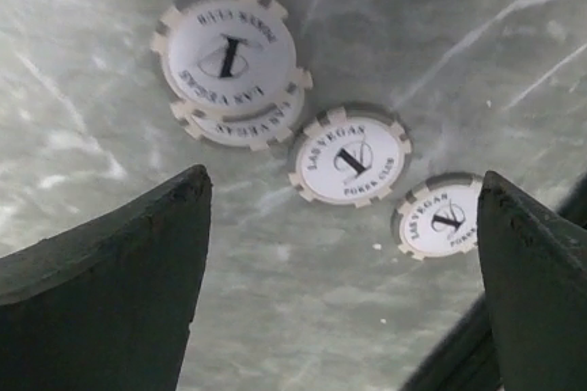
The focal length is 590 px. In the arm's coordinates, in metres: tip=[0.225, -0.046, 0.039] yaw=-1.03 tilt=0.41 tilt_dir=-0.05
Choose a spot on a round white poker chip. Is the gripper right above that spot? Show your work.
Round white poker chip: pixel (351, 150)
Spot straight below the gripper: (322, 110)
Gap right in the picture: about 0.009 m
Gap up in the picture: about -0.015 m
Picture right, in the arm's axes = (cos(yaw), sin(yaw)) = (cos(-1.03), sin(-1.03)) = (0.515, -0.857)
Picture up, in the arm's axes = (-sin(yaw), cos(yaw)) = (0.857, 0.515)
Move = gap right * picture right + gap up * picture up = 0.009 * (0.515, -0.857) + (-0.015) * (0.857, 0.515) = (-0.008, -0.015) m
Goal = tip + move = (0.225, -0.046) + (-0.008, -0.015) = (0.217, -0.061) m
Distance to move = sqrt((-0.008)^2 + (-0.015)^2) = 0.017 m
Lined up (within 0.02 m)? 0.017 < 0.02, so yes
